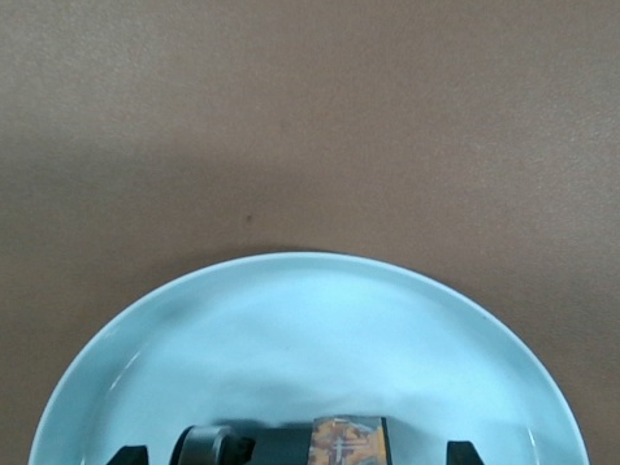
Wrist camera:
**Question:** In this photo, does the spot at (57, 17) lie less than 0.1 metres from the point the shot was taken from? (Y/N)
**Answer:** N

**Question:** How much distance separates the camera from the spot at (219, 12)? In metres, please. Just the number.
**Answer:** 0.166

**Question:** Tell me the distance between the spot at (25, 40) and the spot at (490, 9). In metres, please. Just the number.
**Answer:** 0.151

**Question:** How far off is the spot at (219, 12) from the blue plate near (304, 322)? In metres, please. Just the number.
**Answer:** 0.105

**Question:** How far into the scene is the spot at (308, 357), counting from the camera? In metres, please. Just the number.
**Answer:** 0.174

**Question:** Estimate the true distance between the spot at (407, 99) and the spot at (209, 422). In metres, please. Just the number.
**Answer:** 0.131

